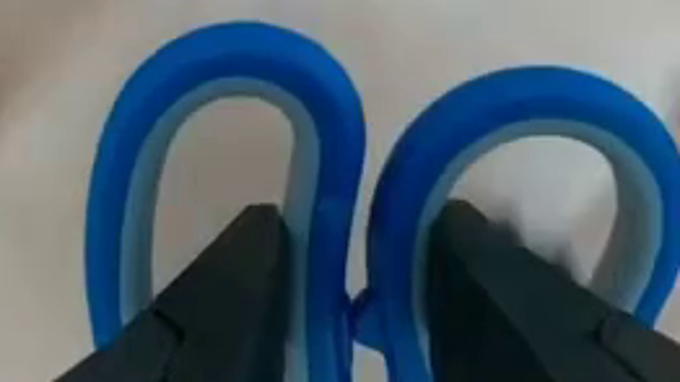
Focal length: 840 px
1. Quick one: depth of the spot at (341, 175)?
10.2 cm or so.
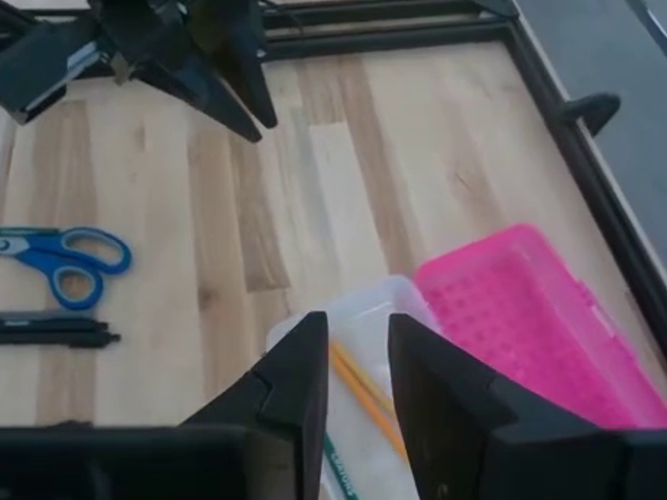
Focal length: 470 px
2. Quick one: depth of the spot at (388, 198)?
47.9 cm or so.
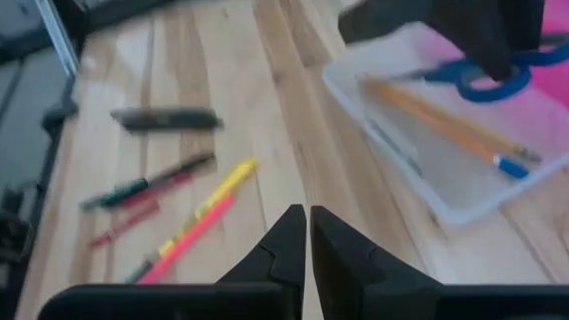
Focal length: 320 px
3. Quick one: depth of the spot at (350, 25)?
19.5 cm or so.
